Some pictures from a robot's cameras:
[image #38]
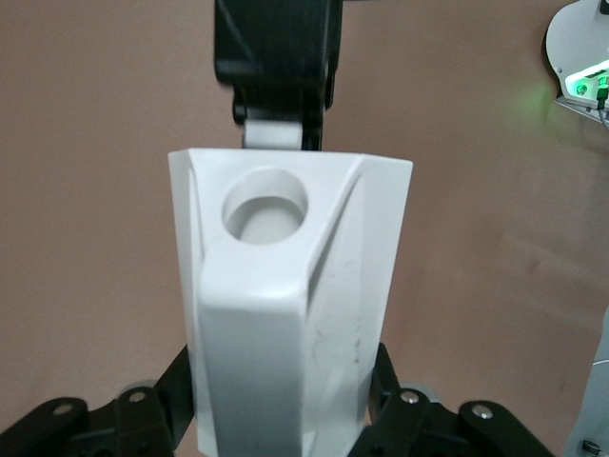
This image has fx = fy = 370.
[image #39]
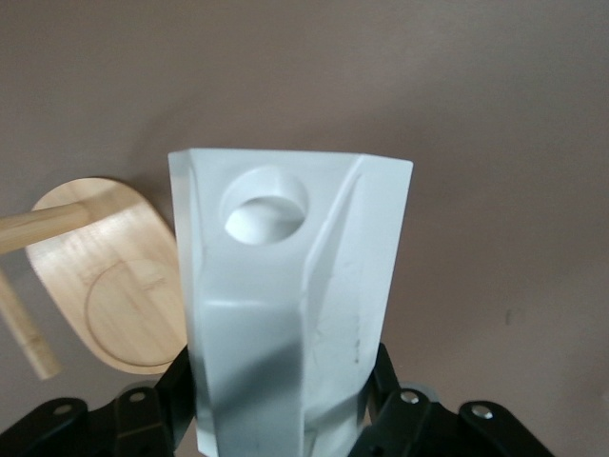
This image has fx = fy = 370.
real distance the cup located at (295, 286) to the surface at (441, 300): 0.39 metres.
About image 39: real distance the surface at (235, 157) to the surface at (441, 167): 0.35 metres.
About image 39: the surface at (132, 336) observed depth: 0.39 metres.
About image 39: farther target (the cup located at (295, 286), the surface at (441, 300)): The surface at (441, 300).
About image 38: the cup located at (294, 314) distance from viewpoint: 0.09 metres.
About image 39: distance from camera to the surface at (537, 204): 0.43 metres.
